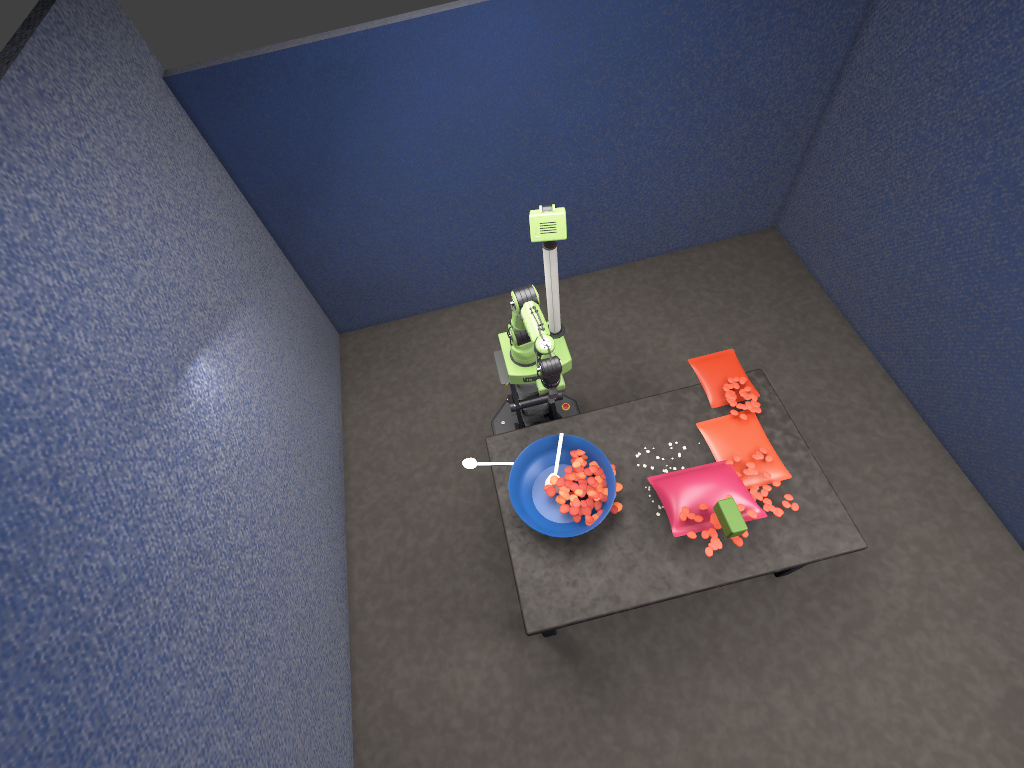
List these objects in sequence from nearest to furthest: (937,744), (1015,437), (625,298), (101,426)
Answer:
(101,426), (937,744), (1015,437), (625,298)

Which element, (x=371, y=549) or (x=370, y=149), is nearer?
(x=370, y=149)

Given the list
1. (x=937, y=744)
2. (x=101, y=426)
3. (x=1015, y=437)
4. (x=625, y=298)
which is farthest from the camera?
(x=625, y=298)

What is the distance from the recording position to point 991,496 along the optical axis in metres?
2.524

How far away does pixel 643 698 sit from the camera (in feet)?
7.525

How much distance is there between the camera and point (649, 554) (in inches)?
76.48

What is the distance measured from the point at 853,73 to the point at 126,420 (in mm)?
3783

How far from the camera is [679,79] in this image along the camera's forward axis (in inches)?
103.17

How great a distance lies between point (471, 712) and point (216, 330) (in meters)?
2.110

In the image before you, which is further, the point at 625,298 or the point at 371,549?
the point at 625,298

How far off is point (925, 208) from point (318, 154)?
123.55 inches

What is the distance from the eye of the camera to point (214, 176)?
93.19 inches

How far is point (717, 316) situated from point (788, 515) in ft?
5.763

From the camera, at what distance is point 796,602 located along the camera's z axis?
2.425 metres

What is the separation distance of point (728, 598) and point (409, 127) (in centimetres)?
291.4

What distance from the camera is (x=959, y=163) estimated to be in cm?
227.1

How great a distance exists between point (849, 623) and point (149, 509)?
2965 mm

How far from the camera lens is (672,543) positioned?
76.93 inches

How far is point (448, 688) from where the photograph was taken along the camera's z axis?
7.896 ft

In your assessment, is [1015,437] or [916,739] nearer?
[916,739]

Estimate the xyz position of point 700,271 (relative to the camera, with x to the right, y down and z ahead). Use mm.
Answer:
(1392, -831, 3597)

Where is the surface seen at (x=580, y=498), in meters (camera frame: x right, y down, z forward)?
(0.293, 0.490, 2.085)

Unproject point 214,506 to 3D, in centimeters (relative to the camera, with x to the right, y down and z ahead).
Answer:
(-107.4, 44.2, 175.8)
